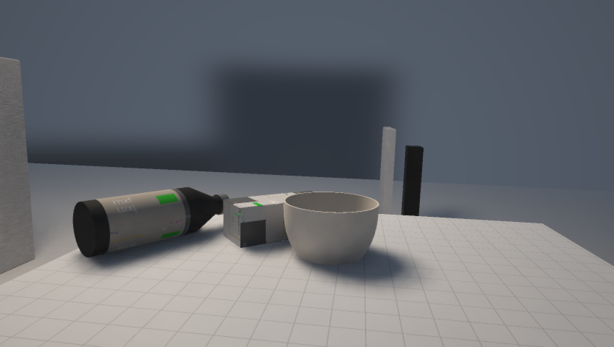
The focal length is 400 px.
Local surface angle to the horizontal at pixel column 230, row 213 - 90°
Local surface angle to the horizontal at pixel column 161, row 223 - 89°
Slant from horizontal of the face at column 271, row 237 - 90°
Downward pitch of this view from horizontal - 9°
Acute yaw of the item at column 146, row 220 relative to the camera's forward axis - 41°
